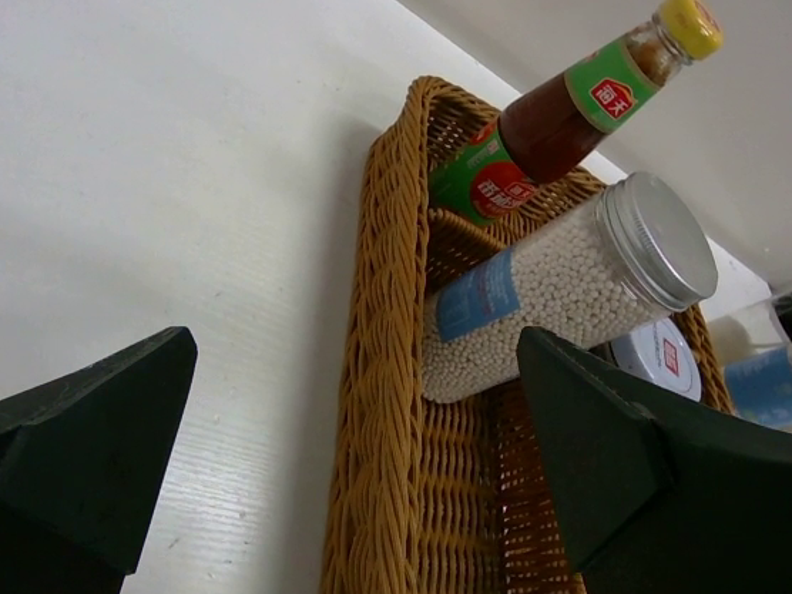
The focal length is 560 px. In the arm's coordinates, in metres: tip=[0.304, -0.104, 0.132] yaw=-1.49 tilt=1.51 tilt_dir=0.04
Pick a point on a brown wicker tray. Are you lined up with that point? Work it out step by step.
Brown wicker tray: pixel (443, 520)
Spot straight below the gripper: (191, 455)
Gap right in the picture ≈ 0.129 m
Gap up in the picture ≈ -0.011 m
Picture right, in the arm's axes = (cos(yaw), sin(yaw)) = (cos(-1.49), sin(-1.49)) = (0.081, -0.997)
Picture up, in the arm's axes = (-sin(yaw), cos(yaw)) = (0.997, 0.081)
Move = gap right × picture right + gap up × picture up = 0.129 × (0.081, -0.997) + (-0.011) × (0.997, 0.081) = (-0.001, -0.130) m
Target = tip + move = (0.304, -0.104) + (-0.001, -0.130) = (0.303, -0.234) m
Distance to move = √((-0.001)² + (-0.130)²) = 0.130 m
Lined up (within 0.02 m)? 0.130 ≥ 0.02, so no
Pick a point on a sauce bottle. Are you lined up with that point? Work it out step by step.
Sauce bottle: pixel (554, 124)
Spot straight below the gripper: (191, 455)
Gap right in the picture ≈ 0.120 m
Gap up in the picture ≈ 0.165 m
Picture right, in the arm's axes = (cos(yaw), sin(yaw)) = (cos(-1.49), sin(-1.49)) = (0.081, -0.997)
Picture up, in the arm's axes = (-sin(yaw), cos(yaw)) = (0.997, 0.081)
Move = gap right × picture right + gap up × picture up = 0.120 × (0.081, -0.997) + 0.165 × (0.997, 0.081) = (0.174, -0.106) m
Target = tip + move = (0.304, -0.104) + (0.174, -0.106) = (0.478, -0.210) m
Distance to move = √(0.174² + (-0.106)²) = 0.204 m
Lined up (within 0.02 m)? 0.204 ≥ 0.02, so no
